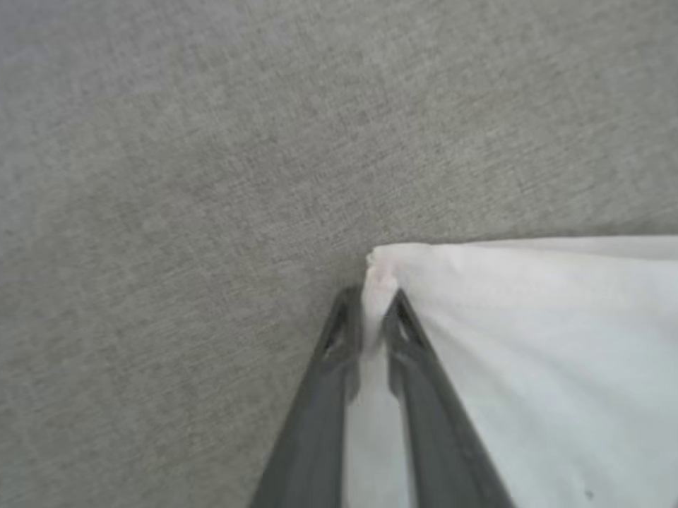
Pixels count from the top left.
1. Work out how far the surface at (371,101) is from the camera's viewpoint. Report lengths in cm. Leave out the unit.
9.3
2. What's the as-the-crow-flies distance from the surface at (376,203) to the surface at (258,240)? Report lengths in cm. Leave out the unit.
3.5
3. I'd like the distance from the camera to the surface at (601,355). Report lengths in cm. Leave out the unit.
9.4
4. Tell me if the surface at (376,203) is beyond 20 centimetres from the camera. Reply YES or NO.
NO
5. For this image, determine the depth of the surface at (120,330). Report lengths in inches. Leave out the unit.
4.2
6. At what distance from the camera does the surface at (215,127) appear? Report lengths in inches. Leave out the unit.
3.9
